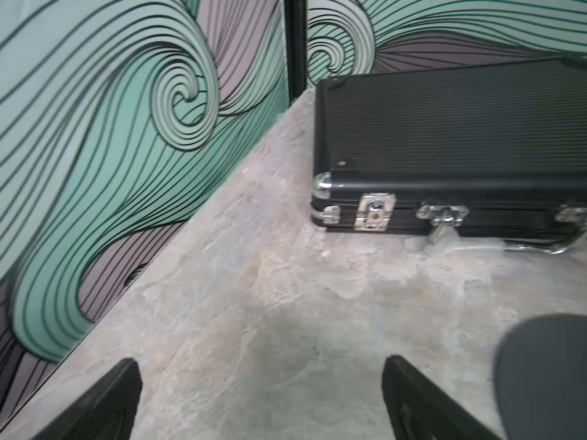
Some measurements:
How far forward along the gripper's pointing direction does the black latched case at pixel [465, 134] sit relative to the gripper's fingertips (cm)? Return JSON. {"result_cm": 17}
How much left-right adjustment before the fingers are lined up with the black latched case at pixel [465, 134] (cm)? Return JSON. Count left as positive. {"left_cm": -18}
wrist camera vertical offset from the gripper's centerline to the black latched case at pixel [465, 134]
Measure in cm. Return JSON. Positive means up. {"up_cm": 6}
